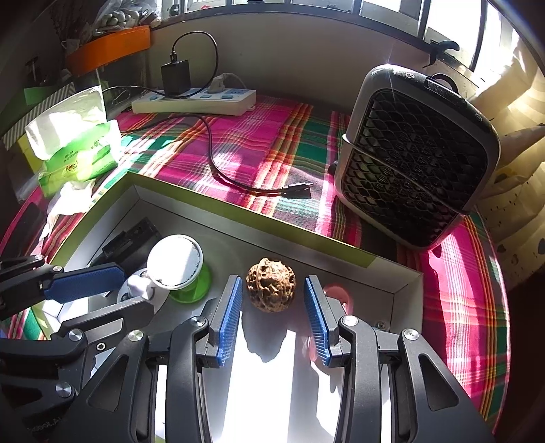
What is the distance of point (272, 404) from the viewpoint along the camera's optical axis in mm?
88

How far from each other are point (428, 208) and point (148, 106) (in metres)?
0.448

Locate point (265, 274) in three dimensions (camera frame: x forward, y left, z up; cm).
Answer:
(10.9, 0.3, -2.4)

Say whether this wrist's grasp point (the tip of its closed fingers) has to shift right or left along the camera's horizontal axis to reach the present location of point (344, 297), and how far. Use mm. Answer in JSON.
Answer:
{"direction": "right", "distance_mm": 42}

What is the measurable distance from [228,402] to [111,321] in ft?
0.253

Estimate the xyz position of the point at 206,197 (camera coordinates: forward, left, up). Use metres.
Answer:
(0.131, 0.042, 0.020)

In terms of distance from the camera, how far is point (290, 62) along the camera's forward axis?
33.6cm

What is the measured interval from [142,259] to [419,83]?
21.9 cm

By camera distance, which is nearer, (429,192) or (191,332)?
(191,332)

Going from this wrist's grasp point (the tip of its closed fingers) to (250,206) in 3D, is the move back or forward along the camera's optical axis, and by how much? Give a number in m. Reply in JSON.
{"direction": "forward", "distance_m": 0.045}

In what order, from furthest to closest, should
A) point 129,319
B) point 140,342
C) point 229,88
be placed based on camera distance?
point 229,88, point 129,319, point 140,342

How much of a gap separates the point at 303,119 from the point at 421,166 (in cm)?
24.0

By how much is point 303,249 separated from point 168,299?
9.5 cm

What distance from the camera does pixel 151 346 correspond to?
6.2 cm

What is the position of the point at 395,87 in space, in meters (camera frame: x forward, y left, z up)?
(0.090, -0.077, 0.087)

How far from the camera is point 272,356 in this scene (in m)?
0.107

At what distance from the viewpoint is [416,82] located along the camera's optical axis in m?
0.081

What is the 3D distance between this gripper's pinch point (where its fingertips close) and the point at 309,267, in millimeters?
30

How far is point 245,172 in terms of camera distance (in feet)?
0.667

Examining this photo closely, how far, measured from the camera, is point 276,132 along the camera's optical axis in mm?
261

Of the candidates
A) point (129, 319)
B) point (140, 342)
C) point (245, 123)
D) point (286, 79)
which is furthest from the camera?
point (286, 79)

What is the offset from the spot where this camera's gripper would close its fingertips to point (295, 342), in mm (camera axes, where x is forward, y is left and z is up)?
(-17, -14, -32)

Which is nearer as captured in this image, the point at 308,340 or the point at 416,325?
the point at 416,325

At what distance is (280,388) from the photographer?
9.5cm

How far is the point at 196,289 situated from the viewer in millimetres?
123

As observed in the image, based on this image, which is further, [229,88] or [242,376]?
[229,88]

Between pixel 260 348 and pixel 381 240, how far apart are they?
12.8 cm
